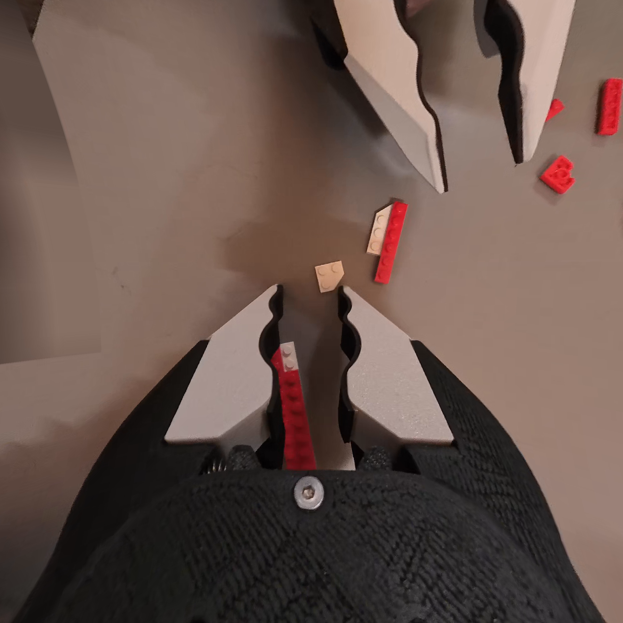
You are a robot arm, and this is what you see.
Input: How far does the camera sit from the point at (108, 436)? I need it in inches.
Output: It's 6.1 in away.
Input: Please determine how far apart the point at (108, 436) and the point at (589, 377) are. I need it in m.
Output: I get 0.282 m.
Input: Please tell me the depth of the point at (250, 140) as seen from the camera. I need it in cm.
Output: About 16.3 cm.
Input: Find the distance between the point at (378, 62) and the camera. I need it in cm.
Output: Its depth is about 9.6 cm.
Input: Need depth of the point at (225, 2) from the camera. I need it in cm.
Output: The camera is 16.9 cm from the point at (225, 2).
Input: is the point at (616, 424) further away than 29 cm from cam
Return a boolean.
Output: False
